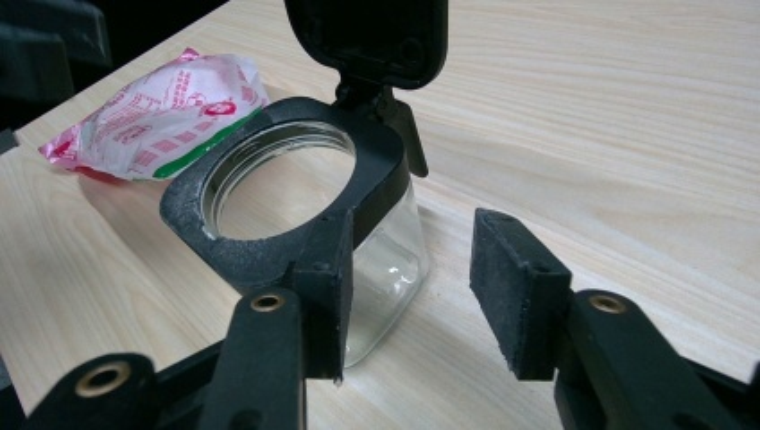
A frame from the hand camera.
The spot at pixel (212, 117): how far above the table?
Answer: 44mm
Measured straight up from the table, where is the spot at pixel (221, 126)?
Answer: 44mm
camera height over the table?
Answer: 168mm
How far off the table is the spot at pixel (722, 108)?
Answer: 0mm
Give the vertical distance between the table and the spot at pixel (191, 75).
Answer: 48mm
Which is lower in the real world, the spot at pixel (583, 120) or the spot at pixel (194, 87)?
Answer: the spot at pixel (583, 120)
